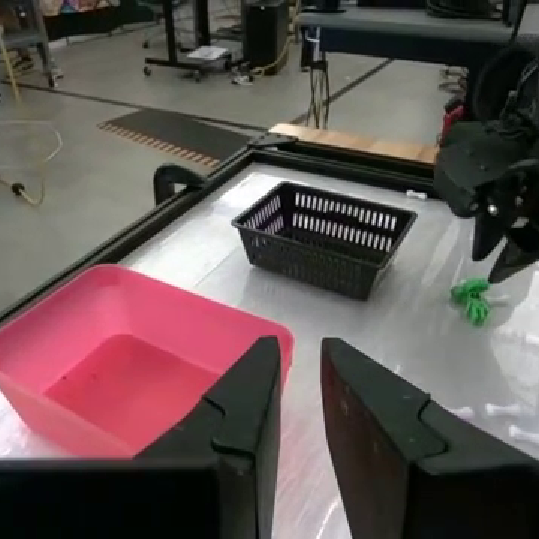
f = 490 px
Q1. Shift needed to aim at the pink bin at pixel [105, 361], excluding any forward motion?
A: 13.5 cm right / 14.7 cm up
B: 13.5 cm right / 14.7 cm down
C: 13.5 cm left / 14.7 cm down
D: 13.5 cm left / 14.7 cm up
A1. C

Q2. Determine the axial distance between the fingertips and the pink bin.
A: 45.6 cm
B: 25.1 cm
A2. B

